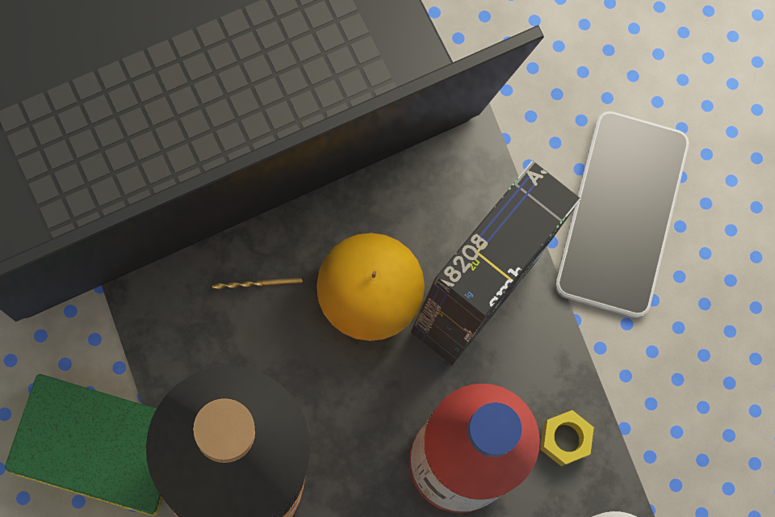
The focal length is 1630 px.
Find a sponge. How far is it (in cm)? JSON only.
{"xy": [85, 444], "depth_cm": 107.7}
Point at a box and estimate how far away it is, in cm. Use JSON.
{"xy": [492, 262], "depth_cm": 96.5}
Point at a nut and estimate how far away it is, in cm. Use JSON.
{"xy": [580, 428], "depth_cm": 111.3}
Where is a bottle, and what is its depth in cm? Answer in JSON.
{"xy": [474, 448], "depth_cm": 95.2}
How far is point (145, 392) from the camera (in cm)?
111.3
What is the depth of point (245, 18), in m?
1.165
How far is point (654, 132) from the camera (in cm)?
117.2
